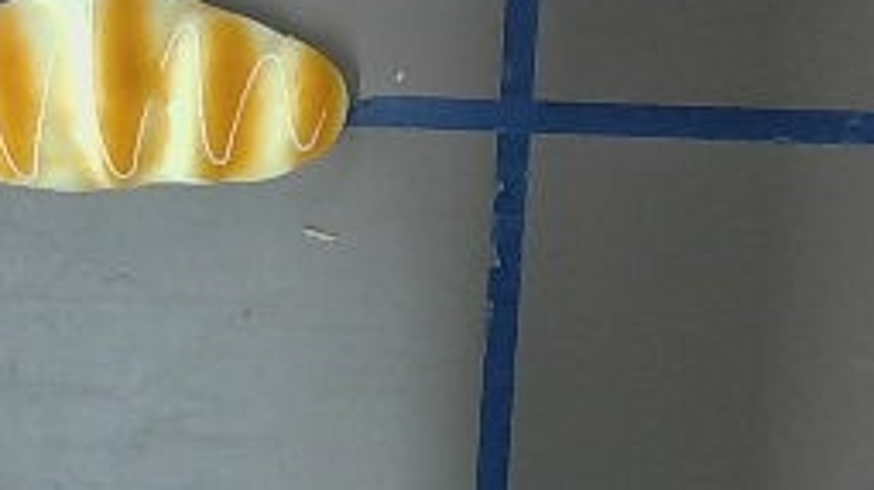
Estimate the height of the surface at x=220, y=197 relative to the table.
0.0 cm.
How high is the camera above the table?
48.2 cm.
